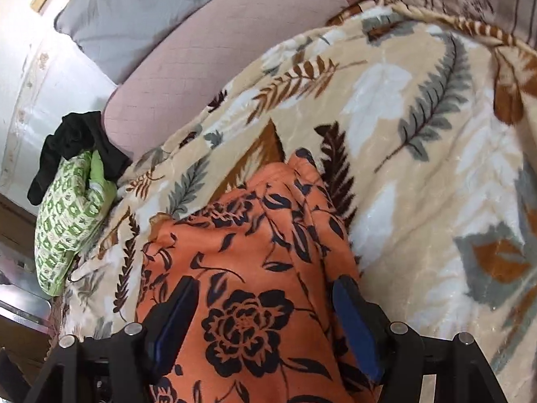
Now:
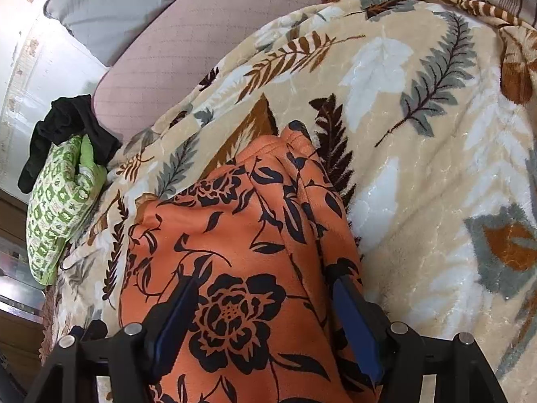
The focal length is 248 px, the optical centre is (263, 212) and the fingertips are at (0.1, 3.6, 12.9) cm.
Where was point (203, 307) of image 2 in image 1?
[219, 319]
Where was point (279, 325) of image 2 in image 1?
[288, 334]
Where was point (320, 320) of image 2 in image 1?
[324, 330]
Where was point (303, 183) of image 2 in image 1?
[309, 208]
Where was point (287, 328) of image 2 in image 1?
[295, 336]
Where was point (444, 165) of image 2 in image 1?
[437, 188]
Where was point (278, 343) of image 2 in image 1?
[287, 349]
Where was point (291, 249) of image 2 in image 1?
[298, 268]
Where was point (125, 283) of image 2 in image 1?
[141, 297]
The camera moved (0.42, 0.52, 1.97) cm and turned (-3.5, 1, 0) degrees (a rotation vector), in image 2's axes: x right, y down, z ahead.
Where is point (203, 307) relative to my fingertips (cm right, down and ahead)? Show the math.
Match in image 1: (219, 319)
Lens distortion: small
Corrected for the turn = (219, 319) rotated by (3.5, -1, 0) degrees = (216, 302)
Disparity in x = 216 - 203 = 13 px
Pixels from centre = 216 - 263 = -47 px
Depth = (focal length · move right - pixels from centre · move ahead) / disparity = (248 · 0.42 - (-47) · 1.97) / 13 = (104.16 - (-92.59)) / 13 = 196.75 / 13 = 15.1 cm
Right of the camera ≈ -4.0 cm
Down from the camera ≈ 6.3 cm
Offset = (right, down, depth) - fingertips = (-4.0, 6.3, 15.1) - (0.1, 3.6, 12.9) = (-4.1, 2.7, 2.2) cm
Between the fingers? no
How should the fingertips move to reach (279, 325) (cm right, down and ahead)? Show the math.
Match in image 1: (288, 334)
Lens distortion: too large to triangulate
Depth ≈ 11.7 cm
Right of the camera ≈ 0.8 cm
Down from the camera ≈ 5.7 cm
Offset = (right, down, depth) - fingertips = (0.8, 5.7, 11.7) - (0.1, 3.6, 12.9) = (0.7, 2.1, -1.2) cm
Between the fingers? maybe
